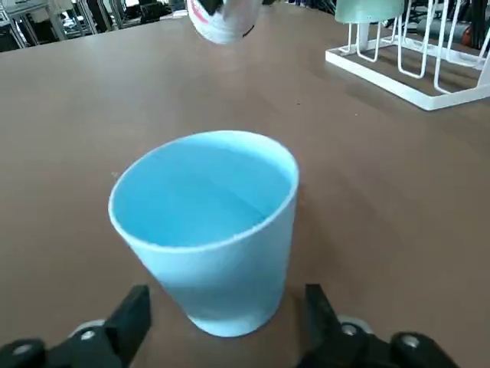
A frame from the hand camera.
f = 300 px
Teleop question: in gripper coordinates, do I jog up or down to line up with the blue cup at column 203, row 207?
up
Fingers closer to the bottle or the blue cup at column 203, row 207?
the blue cup
